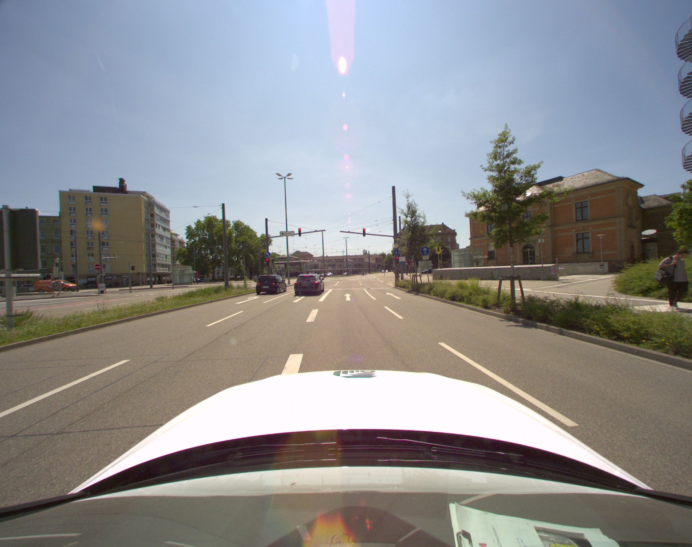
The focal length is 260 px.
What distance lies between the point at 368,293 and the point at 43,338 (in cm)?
1561

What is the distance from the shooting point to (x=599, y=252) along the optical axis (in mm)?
32539

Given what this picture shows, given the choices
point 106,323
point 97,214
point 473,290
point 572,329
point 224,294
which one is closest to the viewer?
point 572,329

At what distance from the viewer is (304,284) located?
17805mm

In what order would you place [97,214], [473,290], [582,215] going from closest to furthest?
1. [473,290]
2. [582,215]
3. [97,214]

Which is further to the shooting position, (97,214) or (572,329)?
(97,214)

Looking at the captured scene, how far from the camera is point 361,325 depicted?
7.51 metres

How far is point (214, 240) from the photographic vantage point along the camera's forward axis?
7541 centimetres

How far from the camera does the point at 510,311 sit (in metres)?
8.34

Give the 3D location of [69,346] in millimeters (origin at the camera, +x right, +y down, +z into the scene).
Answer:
(-6086, 1593, 5591)

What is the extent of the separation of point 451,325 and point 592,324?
2976 millimetres

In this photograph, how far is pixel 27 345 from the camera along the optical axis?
571 centimetres

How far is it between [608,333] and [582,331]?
505 millimetres

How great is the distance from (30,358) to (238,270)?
74480mm

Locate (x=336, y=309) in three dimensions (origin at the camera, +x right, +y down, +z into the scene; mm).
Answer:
(-613, 1547, 10910)

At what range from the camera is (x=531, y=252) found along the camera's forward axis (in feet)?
127

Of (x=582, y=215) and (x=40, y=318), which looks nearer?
(x=40, y=318)

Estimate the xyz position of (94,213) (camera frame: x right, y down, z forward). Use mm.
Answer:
(-61914, -13888, 62462)

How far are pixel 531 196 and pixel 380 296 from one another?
10010mm

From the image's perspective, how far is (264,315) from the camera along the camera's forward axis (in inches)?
374

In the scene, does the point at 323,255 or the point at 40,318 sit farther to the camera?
the point at 323,255

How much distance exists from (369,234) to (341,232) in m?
3.14

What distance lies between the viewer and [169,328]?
7.42 metres
